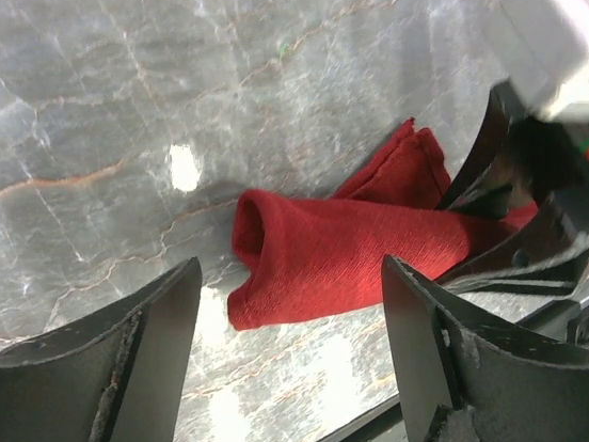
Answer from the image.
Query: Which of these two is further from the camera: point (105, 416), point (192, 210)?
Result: Probably point (192, 210).
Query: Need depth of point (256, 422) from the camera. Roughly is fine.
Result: The depth is 23 centimeters.
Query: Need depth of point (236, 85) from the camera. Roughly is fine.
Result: Approximately 19 centimeters.
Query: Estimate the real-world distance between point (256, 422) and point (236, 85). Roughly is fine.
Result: Looks like 18 centimeters.
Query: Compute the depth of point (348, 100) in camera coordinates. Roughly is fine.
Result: Roughly 22 centimeters.
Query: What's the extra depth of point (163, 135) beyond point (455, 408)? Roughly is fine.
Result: Around 9 centimeters deeper.
